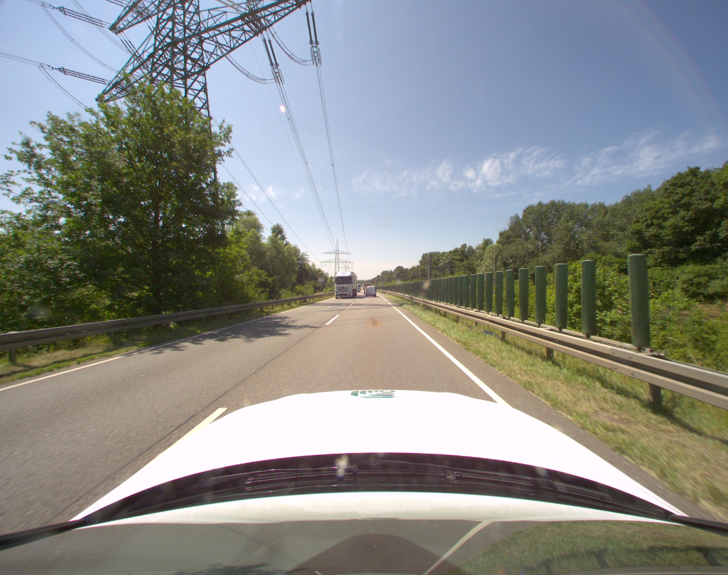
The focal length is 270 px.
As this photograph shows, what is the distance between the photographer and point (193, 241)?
43.9 feet

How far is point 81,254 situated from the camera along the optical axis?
414 inches

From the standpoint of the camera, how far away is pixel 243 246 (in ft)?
66.9

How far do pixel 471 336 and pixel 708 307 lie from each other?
6115 millimetres

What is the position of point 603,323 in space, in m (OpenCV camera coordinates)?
(7.49, 1.12, 8.42)

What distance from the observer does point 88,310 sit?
37.5 feet

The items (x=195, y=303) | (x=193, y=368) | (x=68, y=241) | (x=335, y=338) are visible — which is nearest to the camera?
(x=193, y=368)

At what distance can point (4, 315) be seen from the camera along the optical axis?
934 cm

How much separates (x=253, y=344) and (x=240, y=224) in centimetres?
1205

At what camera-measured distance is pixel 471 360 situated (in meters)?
5.67

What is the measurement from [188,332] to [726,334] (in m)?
13.7

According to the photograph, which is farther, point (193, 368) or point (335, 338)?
point (335, 338)

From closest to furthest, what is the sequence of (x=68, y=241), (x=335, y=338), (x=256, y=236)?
1. (x=335, y=338)
2. (x=68, y=241)
3. (x=256, y=236)

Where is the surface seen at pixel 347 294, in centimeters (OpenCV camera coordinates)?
(-248, 97, 4026)

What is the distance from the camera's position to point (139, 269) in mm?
9968

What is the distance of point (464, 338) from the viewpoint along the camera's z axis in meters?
7.56

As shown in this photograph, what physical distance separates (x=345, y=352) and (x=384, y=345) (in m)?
1.24

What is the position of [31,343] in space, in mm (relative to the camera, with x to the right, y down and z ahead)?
(-6589, 1095, 5568)

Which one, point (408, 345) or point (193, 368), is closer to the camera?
point (193, 368)

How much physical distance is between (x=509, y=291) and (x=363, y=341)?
4079 mm

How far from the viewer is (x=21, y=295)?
978 centimetres

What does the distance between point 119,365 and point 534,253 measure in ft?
247

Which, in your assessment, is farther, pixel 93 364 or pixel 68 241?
pixel 68 241
